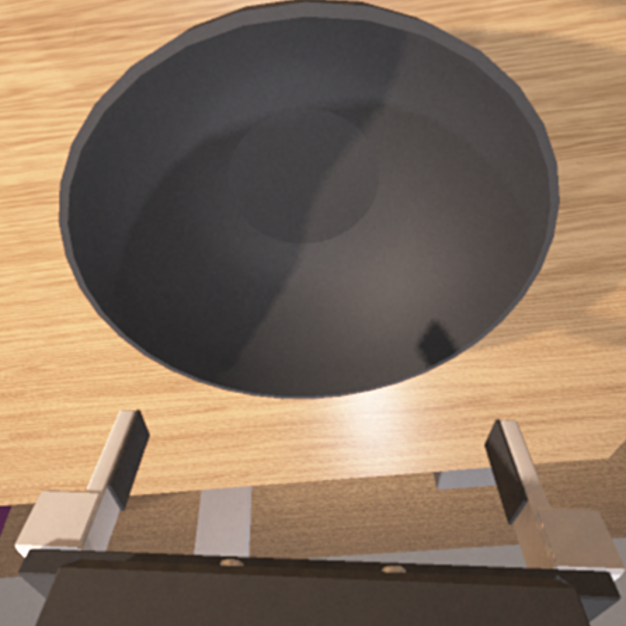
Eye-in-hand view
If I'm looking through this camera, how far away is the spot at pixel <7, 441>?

42.1 centimetres.

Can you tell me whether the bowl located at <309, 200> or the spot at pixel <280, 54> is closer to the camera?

The spot at pixel <280, 54>.

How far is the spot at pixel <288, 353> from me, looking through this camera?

25.9 centimetres.

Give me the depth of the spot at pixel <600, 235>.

26.6 centimetres.

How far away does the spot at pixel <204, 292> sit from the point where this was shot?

24.4 centimetres.

